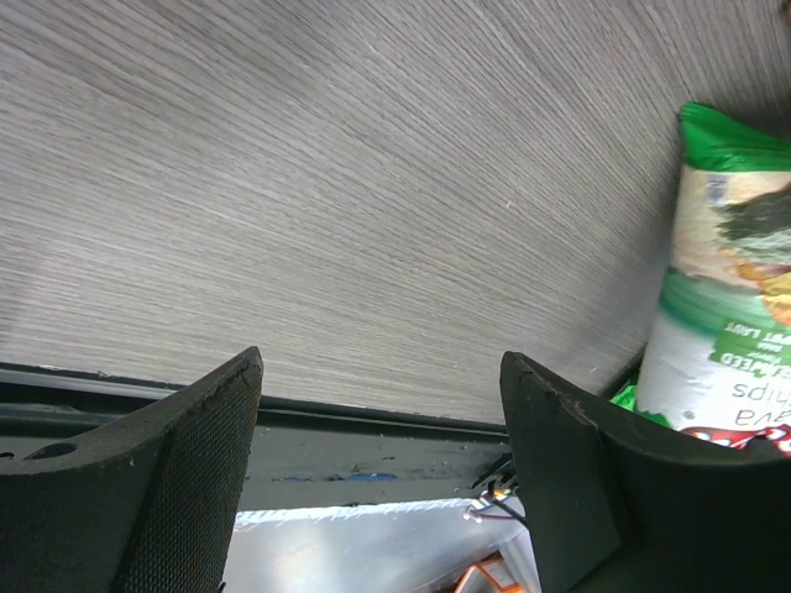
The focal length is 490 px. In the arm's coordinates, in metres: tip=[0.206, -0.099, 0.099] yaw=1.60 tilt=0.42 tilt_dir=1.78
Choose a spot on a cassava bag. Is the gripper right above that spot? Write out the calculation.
Cassava bag: pixel (714, 373)
Going straight down, the gripper lands at: (302, 203)
Error right in the image ≈ 0.212 m
Error up in the image ≈ -0.119 m
Image right, in the arm's axes = (cos(yaw), sin(yaw)) = (cos(1.60), sin(1.60)) = (-0.029, 1.000)
Image up, in the arm's axes = (-sin(yaw), cos(yaw)) = (-1.000, -0.029)
Move = error right * image right + error up * image up = 0.212 * (-0.029, 1.000) + (-0.119) * (-1.000, -0.029) = (0.113, 0.215) m
New position = tip + move = (0.206, -0.099) + (0.113, 0.215) = (0.319, 0.116) m
Length of the move = sqrt(0.113^2 + 0.215^2) = 0.243 m
Lined up (within 0.02 m)? 0.243 >= 0.02, so no
